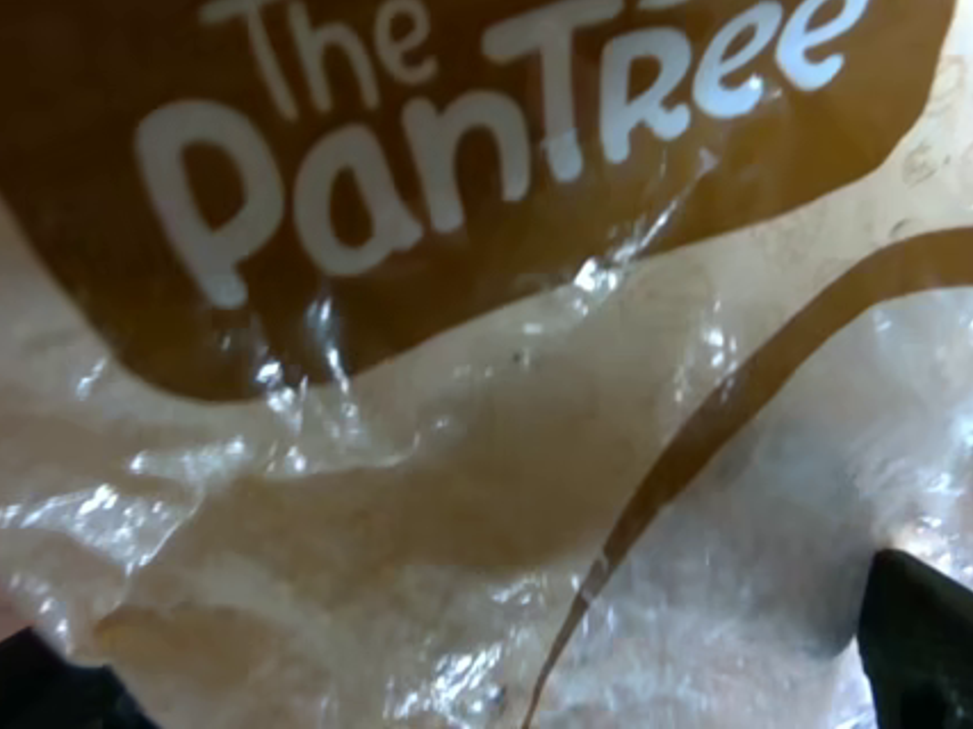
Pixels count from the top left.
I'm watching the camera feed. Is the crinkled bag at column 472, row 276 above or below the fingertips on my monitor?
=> above
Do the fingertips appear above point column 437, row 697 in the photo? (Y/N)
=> Y
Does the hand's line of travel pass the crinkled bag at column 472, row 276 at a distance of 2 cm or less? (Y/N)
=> N
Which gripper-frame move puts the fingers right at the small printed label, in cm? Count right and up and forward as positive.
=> (-0.9, +6.0, +0.2)
